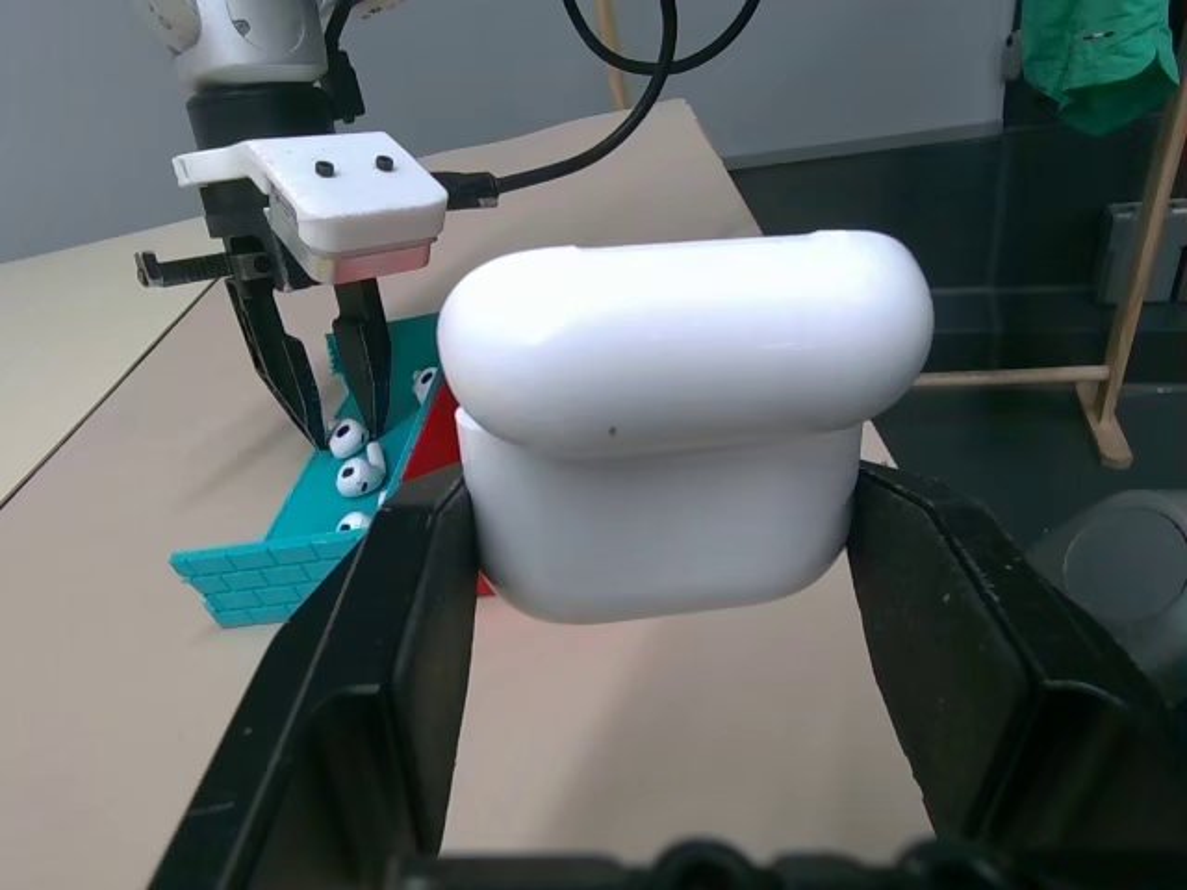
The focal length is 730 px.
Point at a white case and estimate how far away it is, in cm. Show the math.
Location: (687, 434)
Edge pixels: (458, 443), (874, 416)
Span in the image = √((874 − 458)² + (443 − 416)²) = 417 px
Physical span ≈ 4.6 cm
Depth = focal length × physical span ÷ span in the image = 730 × 4.6 ÷ 417 = 8.1 cm
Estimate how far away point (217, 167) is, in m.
0.233
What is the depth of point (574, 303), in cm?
6.9
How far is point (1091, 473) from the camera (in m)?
1.127
